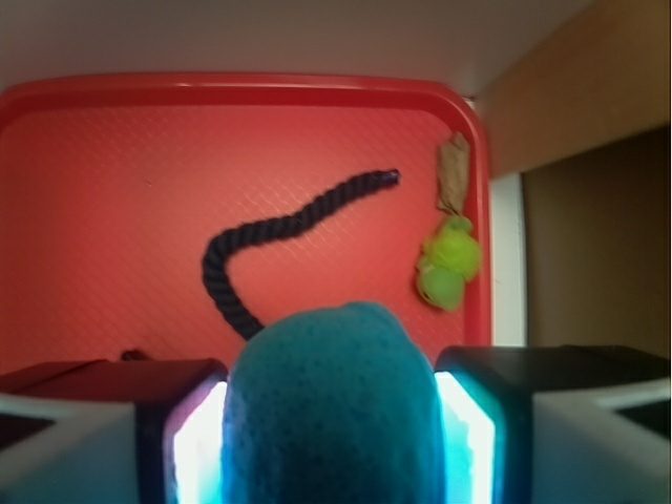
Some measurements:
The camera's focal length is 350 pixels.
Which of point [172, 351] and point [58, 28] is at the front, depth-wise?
Point [58, 28].

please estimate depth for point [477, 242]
0.265 m.

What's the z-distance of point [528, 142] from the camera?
0.236 m.

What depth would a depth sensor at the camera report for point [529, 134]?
0.234 m.

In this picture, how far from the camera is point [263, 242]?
0.263 m.

